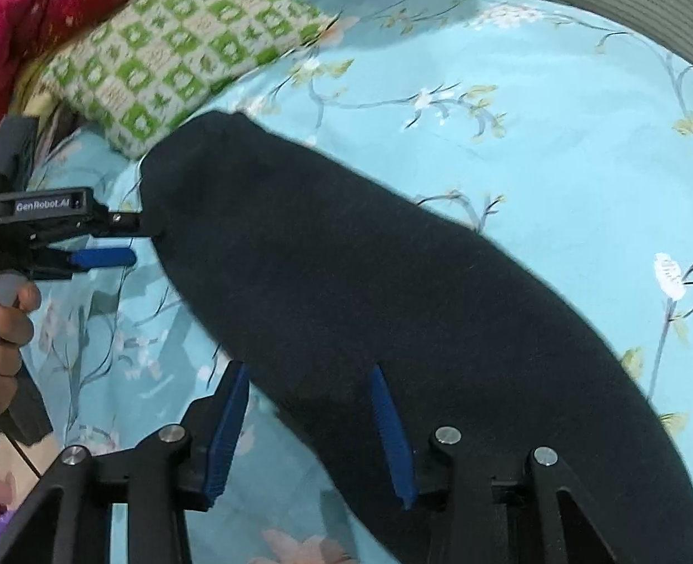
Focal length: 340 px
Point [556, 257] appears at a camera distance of 164 millimeters.
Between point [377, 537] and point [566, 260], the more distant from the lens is point [566, 260].
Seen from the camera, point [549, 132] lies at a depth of 195 millimeters.
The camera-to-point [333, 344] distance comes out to 167 millimeters.
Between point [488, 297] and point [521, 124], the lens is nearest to point [488, 297].
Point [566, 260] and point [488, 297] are 57 millimeters apart.
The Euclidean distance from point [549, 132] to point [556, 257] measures 101 millimeters.
